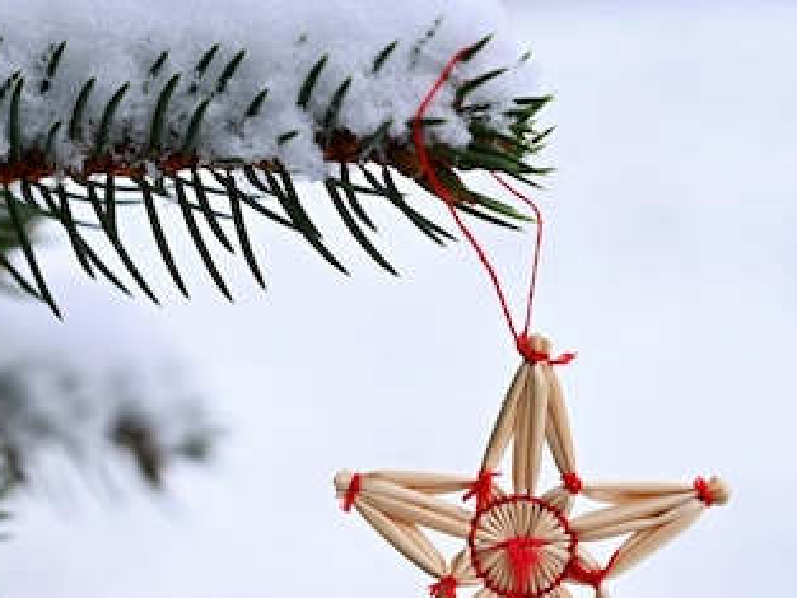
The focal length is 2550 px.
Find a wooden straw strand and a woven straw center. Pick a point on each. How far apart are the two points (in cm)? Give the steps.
Wooden straw strand: at (530, 428), depth ≈ 39.1 cm
Woven straw center: at (520, 548), depth ≈ 40.0 cm
Difference across the image ≈ 1.8 cm
Depth difference = 40.0 - 39.1 = 0.9 cm
Distance = sqrt(difference across the image^2 + depth difference^2) = sqrt(1.8^2 + 0.9^2) = 2.0 cm
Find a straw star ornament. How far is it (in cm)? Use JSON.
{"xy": [520, 522], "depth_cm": 39.8}
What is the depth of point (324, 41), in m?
0.314
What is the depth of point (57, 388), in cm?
46.6
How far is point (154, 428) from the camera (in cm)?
48.0
